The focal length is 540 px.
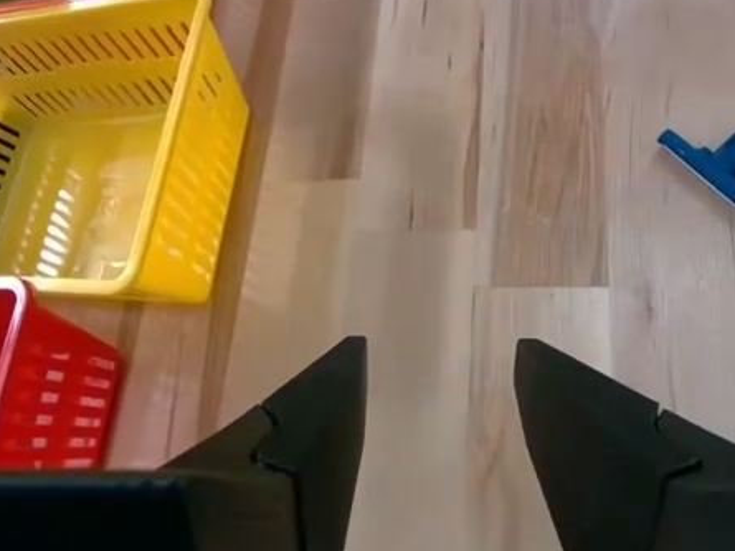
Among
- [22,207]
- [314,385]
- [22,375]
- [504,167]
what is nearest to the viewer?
[314,385]

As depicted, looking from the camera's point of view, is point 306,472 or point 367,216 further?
point 367,216

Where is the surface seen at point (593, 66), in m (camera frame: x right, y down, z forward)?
(0.084, -0.078, 0.195)

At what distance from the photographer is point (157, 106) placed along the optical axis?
0.811ft

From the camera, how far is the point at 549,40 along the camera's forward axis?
20.4cm

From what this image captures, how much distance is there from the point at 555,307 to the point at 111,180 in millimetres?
201

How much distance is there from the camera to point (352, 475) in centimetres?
9.0

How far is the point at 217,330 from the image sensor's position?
20.9 centimetres

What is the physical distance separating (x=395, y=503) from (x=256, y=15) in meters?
0.225

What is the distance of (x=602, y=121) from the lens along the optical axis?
0.612 ft

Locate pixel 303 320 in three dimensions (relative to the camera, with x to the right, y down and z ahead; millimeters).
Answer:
(-23, 17, 199)

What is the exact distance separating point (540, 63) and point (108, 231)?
0.636 feet

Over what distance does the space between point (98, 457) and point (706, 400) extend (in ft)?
0.684

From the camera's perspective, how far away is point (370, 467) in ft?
0.571

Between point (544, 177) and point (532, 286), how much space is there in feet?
0.134

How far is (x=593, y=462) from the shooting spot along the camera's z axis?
7.2cm

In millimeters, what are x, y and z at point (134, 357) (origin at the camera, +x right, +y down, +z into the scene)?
(-92, 33, 217)

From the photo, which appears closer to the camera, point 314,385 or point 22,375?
point 314,385

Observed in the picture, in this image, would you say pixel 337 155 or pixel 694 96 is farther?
pixel 337 155

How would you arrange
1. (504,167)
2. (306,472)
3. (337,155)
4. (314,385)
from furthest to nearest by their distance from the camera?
1. (337,155)
2. (504,167)
3. (314,385)
4. (306,472)

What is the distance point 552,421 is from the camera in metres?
0.085

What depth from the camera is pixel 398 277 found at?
0.192 m

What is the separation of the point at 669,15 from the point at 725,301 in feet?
0.361
